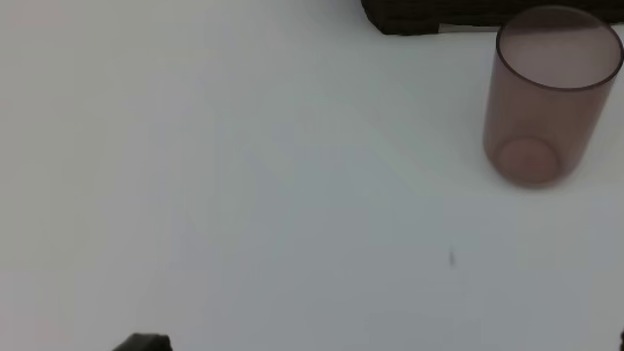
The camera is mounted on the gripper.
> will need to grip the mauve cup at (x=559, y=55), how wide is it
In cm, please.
6.5 centimeters.
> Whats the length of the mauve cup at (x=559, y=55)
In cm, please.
11.1 centimeters.
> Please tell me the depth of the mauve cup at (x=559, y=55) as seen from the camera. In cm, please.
41.0 centimeters.
